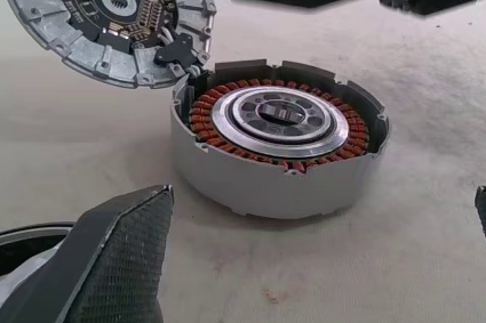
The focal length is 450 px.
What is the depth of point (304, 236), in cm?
17.0
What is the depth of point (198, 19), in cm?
18.9
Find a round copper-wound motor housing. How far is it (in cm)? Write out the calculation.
Location: (283, 140)
Edges: (172, 139), (387, 139)
Size in the image = 387 - 172 = 215 px
Actual size ≈ 8.6 cm
Depth = focal length · actual size / size in the image = 450 · 8.6 / 215 = 18.0 cm
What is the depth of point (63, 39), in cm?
15.2
